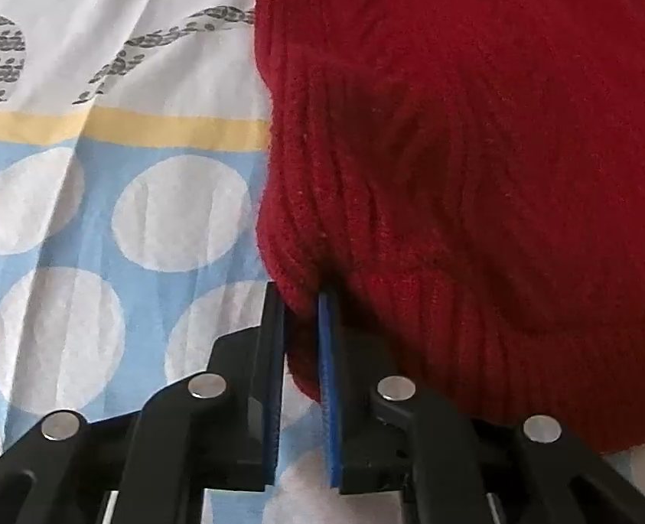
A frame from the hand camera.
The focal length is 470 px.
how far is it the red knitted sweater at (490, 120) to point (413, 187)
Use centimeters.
5.9 cm
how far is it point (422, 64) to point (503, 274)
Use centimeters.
10.2 cm
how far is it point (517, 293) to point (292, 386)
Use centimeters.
7.3 cm
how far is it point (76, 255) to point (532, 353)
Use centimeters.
14.4 cm
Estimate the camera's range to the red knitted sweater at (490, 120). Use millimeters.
175 mm
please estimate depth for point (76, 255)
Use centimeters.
14.2 cm
